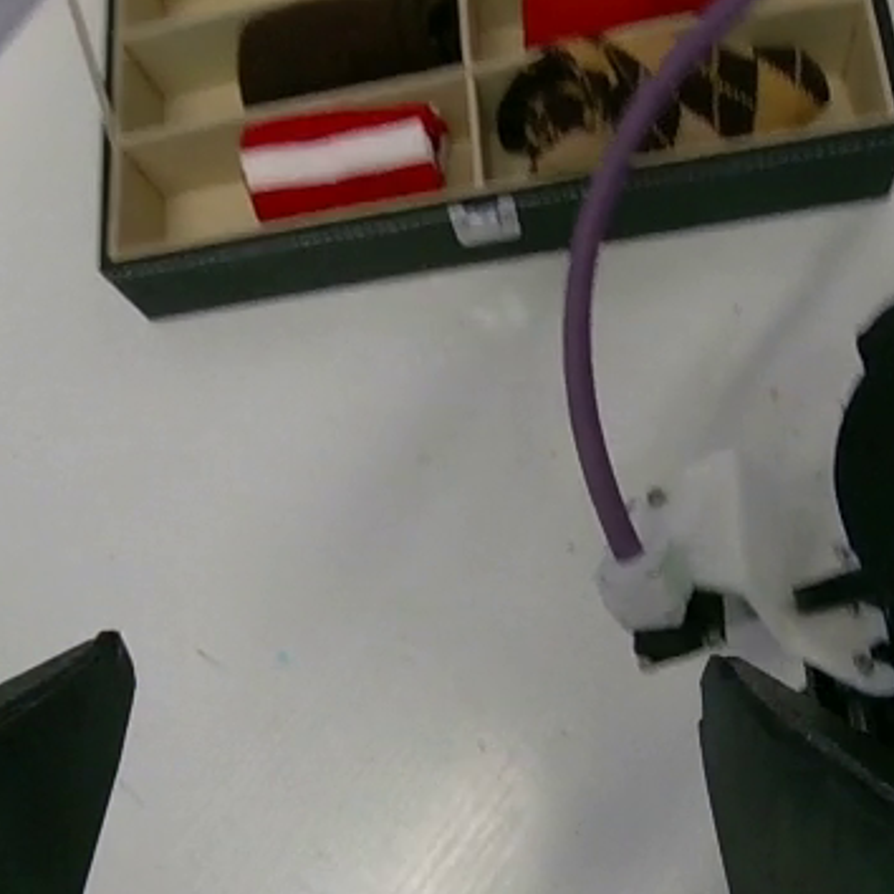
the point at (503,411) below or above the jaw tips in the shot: above
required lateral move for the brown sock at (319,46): left
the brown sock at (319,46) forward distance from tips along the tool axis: 14.0 inches
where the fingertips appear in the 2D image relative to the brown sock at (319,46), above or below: below
